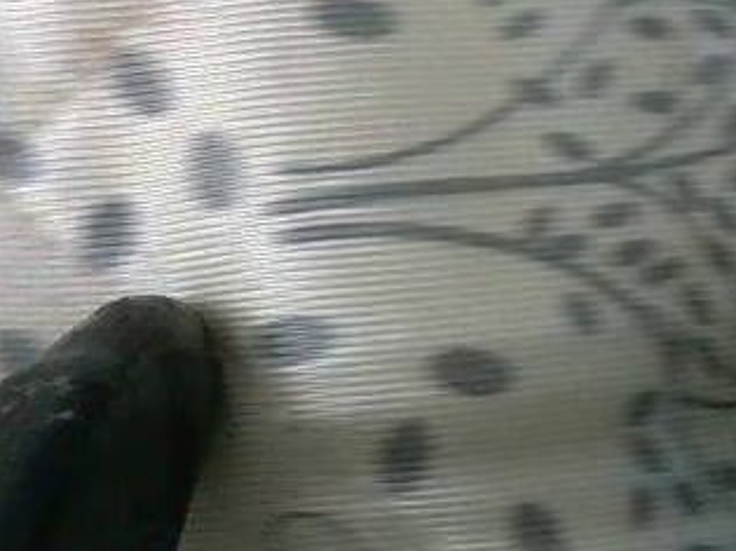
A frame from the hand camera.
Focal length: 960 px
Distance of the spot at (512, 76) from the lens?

about 0.106 m

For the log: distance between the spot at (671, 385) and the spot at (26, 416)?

about 0.065 m

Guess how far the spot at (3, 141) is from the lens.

about 0.106 m

